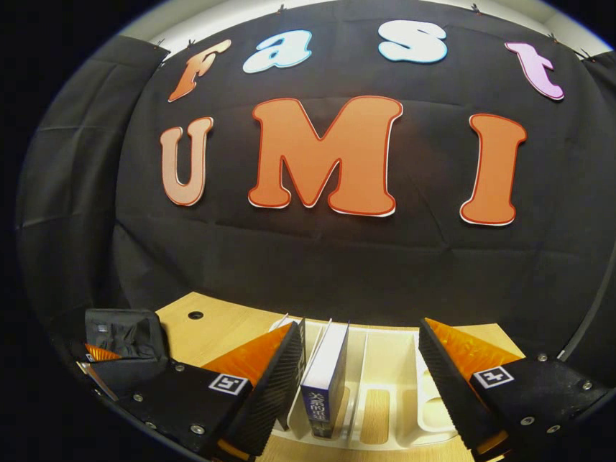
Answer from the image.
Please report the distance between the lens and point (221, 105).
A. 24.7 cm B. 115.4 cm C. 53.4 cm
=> C.
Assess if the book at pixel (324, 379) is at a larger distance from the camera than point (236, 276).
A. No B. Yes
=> A.
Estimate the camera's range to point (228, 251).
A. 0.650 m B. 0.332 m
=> A.
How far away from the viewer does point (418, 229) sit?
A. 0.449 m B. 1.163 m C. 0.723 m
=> A.
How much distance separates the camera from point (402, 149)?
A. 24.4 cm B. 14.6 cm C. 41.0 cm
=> C.
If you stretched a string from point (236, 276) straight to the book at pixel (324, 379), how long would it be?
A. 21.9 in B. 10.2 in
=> A.
